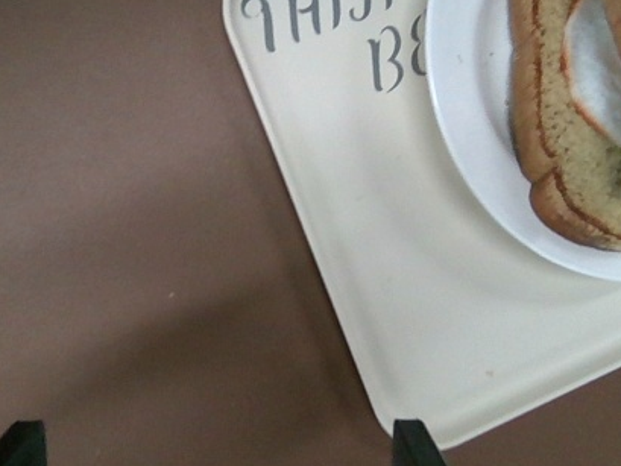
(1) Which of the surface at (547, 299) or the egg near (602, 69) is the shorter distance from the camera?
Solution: egg near (602, 69)
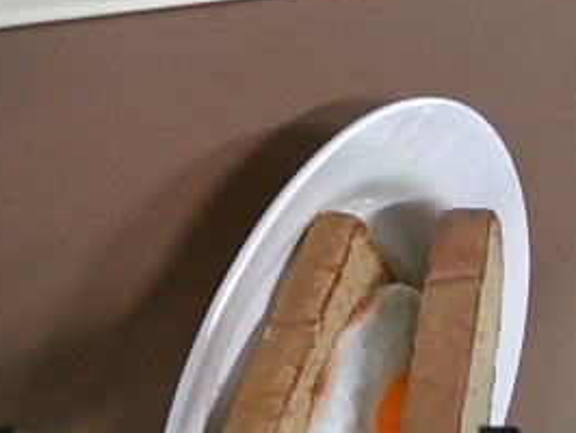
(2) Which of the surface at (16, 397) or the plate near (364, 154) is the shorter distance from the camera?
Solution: surface at (16, 397)
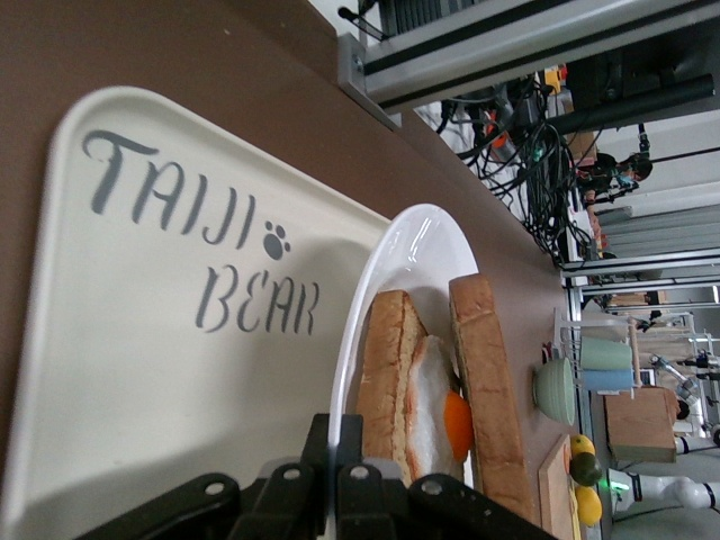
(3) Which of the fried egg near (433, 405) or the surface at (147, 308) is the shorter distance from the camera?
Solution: surface at (147, 308)
